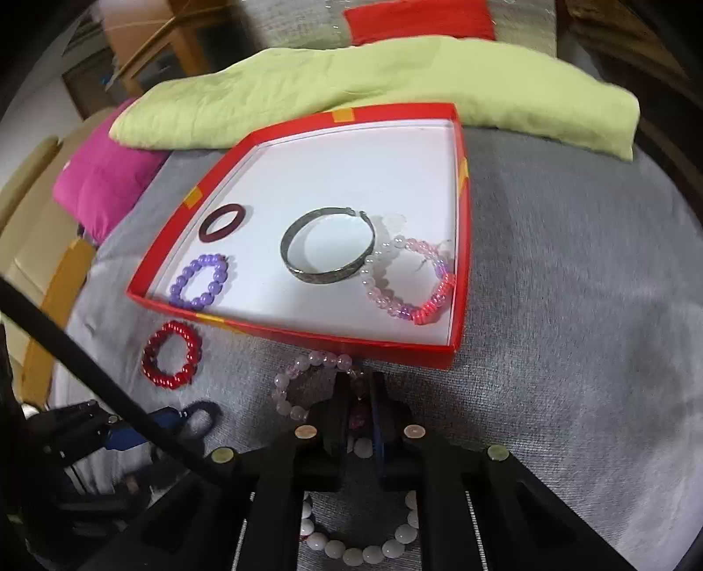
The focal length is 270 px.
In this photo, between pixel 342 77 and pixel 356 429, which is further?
pixel 342 77

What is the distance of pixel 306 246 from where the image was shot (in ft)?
0.588

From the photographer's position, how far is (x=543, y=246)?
145 mm

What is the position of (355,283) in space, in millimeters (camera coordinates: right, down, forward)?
(0, -15, 157)

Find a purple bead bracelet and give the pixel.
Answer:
(200, 283)

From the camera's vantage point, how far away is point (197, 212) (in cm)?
24.8

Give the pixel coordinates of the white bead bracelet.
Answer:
(353, 557)

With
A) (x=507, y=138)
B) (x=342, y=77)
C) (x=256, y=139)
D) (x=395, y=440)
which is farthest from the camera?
(x=256, y=139)

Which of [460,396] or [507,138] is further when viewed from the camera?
[507,138]

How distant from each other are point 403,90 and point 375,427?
0.337 m

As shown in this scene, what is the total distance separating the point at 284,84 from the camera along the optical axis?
0.866 feet

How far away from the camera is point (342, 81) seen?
9.66 inches

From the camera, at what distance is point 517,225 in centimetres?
15.7

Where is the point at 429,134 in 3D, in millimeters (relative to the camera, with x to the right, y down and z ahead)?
(76, -179, 227)

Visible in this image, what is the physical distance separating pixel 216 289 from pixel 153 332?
85 millimetres

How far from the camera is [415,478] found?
67 millimetres

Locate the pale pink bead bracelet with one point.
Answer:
(303, 387)

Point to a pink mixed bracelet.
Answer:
(409,286)

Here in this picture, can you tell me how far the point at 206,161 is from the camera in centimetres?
34.4

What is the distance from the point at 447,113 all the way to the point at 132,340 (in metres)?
0.388

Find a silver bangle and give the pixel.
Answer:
(327, 251)

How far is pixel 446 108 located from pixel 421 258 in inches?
7.75

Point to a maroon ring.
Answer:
[222, 227]
